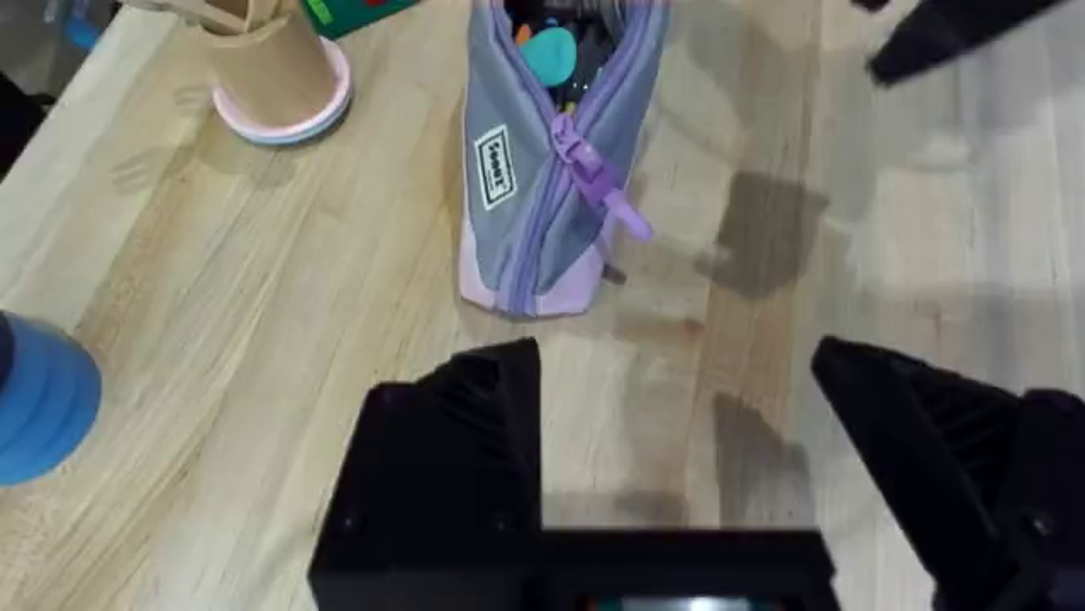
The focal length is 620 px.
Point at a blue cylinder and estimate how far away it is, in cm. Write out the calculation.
Location: (38, 403)
Edge pixels: (50, 328), (50, 470)
Apparent size = 470 - 328 = 142 px
Real size ≈ 6.7 cm
Depth = focal length * real size / apparent size = 620 * 6.7 / 142 = 29.3 cm
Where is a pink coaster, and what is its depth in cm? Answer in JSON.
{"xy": [343, 75], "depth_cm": 36.8}
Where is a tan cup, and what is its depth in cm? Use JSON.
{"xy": [273, 60], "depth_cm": 31.7}
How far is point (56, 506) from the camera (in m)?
0.288
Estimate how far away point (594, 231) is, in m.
0.300
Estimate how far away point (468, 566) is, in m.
0.128
